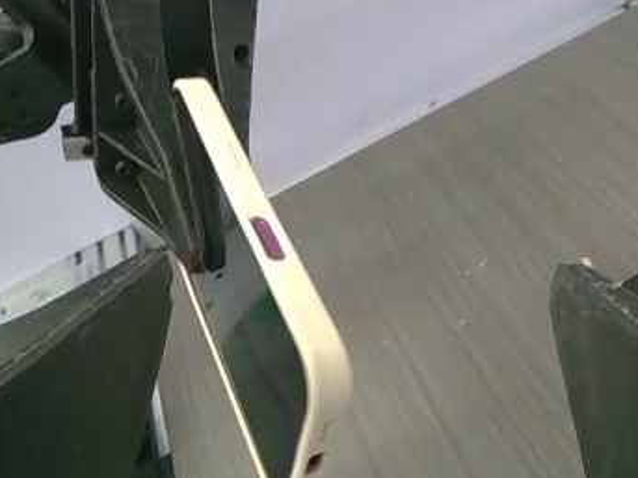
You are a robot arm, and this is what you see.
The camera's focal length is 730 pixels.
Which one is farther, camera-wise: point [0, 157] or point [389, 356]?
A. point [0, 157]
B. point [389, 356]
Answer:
A
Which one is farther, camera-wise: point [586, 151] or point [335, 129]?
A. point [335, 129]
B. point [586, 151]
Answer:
A
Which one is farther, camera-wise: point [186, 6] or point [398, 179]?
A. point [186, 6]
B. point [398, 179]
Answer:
B
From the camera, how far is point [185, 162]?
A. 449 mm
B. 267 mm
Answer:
B
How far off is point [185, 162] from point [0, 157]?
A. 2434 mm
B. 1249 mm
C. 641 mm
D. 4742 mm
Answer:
C
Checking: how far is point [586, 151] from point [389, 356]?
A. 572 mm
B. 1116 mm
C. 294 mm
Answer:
C
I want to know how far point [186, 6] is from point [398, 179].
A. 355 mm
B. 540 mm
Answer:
B
